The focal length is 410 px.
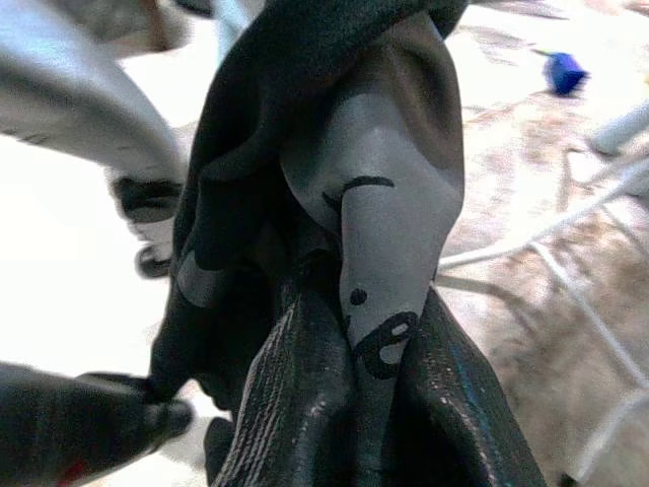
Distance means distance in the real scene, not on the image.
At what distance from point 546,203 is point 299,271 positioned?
1.055 m

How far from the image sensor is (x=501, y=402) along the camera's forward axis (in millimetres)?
58

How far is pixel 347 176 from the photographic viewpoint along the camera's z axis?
66 mm

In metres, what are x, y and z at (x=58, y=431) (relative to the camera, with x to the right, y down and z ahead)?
(-0.184, 0.133, 0.284)

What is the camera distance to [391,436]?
0.060m

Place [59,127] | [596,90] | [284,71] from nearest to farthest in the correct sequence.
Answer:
[284,71] → [59,127] → [596,90]

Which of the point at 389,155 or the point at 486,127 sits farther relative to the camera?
the point at 486,127

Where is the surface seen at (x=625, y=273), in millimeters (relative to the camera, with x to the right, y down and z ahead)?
(693, 80, 940)

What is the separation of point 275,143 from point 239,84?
12 millimetres

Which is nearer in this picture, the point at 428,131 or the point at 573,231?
the point at 428,131

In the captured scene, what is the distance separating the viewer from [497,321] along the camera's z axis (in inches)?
33.97

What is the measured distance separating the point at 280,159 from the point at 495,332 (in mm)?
883

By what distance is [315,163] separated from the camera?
0.235 ft

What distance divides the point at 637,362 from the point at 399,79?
3.538 ft

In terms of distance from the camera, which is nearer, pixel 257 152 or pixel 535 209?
pixel 257 152

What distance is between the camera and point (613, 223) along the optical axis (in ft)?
3.213

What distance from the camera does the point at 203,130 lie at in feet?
0.268

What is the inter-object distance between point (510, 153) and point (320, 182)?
1.068 m

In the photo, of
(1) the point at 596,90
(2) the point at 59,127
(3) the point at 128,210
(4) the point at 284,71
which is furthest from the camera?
(1) the point at 596,90

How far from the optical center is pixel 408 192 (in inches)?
2.57

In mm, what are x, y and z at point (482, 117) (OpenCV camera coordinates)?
(401, -308, 1038)

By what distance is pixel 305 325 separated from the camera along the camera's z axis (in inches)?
2.44

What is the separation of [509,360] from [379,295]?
897mm
